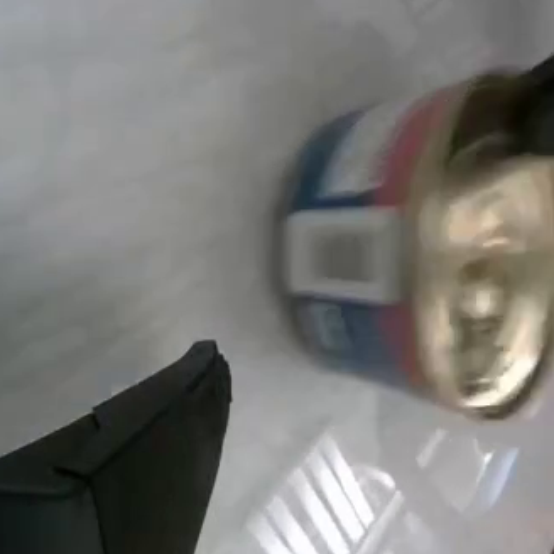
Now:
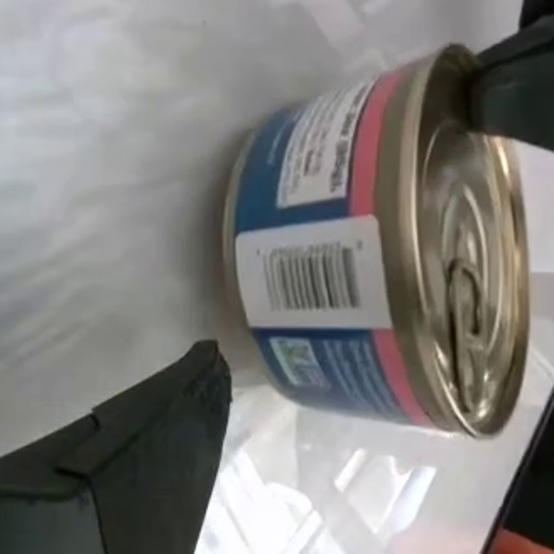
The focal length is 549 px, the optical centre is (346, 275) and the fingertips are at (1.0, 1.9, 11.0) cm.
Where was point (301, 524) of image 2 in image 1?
[387, 502]
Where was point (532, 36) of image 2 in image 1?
out of view
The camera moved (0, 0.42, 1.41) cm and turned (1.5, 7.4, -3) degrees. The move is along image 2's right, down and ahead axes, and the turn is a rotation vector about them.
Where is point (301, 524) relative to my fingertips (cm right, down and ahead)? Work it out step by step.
Same point in image 1: (387, 502)
Lens distortion: small
Without the rotation = (387, 502) rotated by (-1.5, -7.4, 3) degrees = (304, 519)
Shift in y = 519 - 524 = -5 px, too small to triangulate
Estimated depth ≈ 16.1 cm
Right of the camera = (x - centre x) · depth / focal length = (301 - 346) · 16.1 / 549 = -1.3 cm
Down from the camera = (y - centre y) · depth / focal length = (524 - 275) · 16.1 / 549 = 7.3 cm
Offset = (right, down, depth) - fingertips = (-1.3, 7.3, 16.1) - (1.0, 1.9, 11.0) = (-2.3, 5.4, 5.1) cm
Between the fingers? no
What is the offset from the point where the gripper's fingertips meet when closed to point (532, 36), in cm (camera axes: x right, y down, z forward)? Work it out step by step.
Same point in image 1: out of view, so can't triangulate
Estimated depth ≈ 14.1 cm
Right of the camera = (x - centre x) · depth / focal length = (532 - 346) · 14.1 / 549 = 4.8 cm
Down from the camera = (y - centre y) · depth / focal length = (36 - 275) · 14.1 / 549 = -6.1 cm
Offset = (right, down, depth) - fingertips = (4.8, -6.1, 14.1) - (1.0, 1.9, 11.0) = (3.8, -8.0, 3.1) cm
Between the fingers? no
